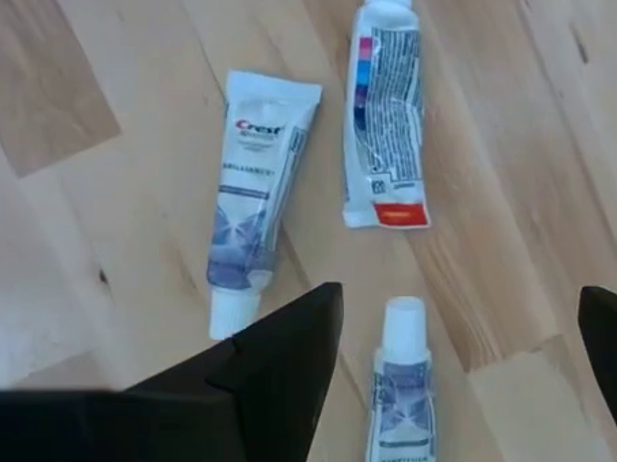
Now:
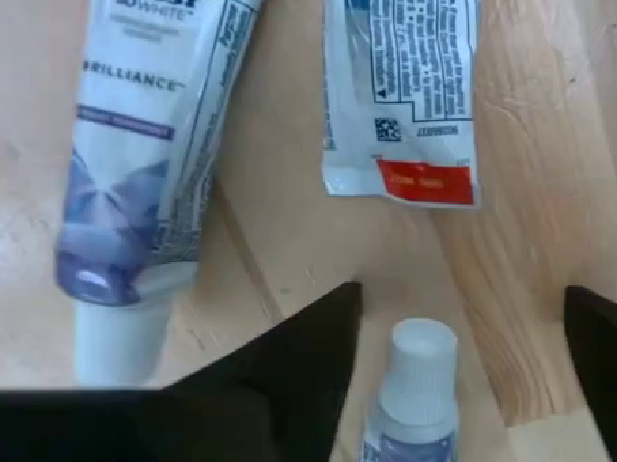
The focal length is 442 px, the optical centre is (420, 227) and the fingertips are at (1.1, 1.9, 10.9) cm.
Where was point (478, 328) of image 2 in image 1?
[440, 305]
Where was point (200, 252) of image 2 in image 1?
[274, 266]
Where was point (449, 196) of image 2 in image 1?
[413, 221]
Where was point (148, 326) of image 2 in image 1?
[250, 305]
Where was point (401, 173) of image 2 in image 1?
[386, 210]
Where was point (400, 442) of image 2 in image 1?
[396, 364]
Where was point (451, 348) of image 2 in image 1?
[422, 308]
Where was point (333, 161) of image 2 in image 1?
[349, 208]
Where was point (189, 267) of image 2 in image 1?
[269, 273]
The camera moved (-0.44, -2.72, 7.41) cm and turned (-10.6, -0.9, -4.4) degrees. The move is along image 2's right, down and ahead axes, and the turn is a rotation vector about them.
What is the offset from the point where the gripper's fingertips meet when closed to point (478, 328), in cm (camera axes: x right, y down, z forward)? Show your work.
In image 1: (440, 305)
Lens distortion: small
With the camera's turn undone = (440, 305) rotated by (10.6, 0.9, 4.4) degrees = (444, 224)
Disparity in y = 224 - 328 = -104 px
Pixels from centre = 224 - 227 = -3 px
Depth = (focal length × move down - pixels from centre × move ahead) / disparity = (442 × (-2.72) - (-3) × 7.41) / (-104) = (-1202.24 - (-22.23)) / (-104) = -1180.01 / (-104) = 11.3 cm
Right of the camera = (x - centre x) × depth / focal length = (478 - 420) × 11.3 / 442 = 1.5 cm
Down from the camera = (y - centre y) × depth / focal length = (328 - 227) × 11.3 / 442 = 2.6 cm
From the fingertips = (right, down, depth) - fingertips = (1.5, 2.6, 11.3) - (1.1, 1.9, 10.9) = (0.4, 0.7, 0.4) cm
Is that point where the fingertips would close? yes
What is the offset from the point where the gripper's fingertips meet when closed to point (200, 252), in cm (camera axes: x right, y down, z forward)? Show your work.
In image 1: (274, 266)
Lens distortion: small
With the camera's turn undone = (274, 266) rotated by (10.6, 0.9, 4.4) degrees = (282, 173)
Disparity in x = 282 - 200 = 82 px
Pixels from centre = 282 - 420 = -138 px
Depth = (focal length × move right - pixels from centre × move ahead) / disparity = (442 × (-0.44) - (-138) × 7.41) / 82 = (-194.48 - (-1022.58)) / 82 = 828.1 / 82 = 10.1 cm
Right of the camera = (x - centre x) × depth / focal length = (200 - 420) × 10.1 / 442 = -5.0 cm
Down from the camera = (y - centre y) × depth / focal length = (252 - 227) × 10.1 / 442 = 0.6 cm
From the fingertips = (right, down, depth) - fingertips = (-5.0, 0.6, 10.1) - (1.1, 1.9, 10.9) = (-6.1, -1.3, -0.8) cm
Is that point where the fingertips would close? no
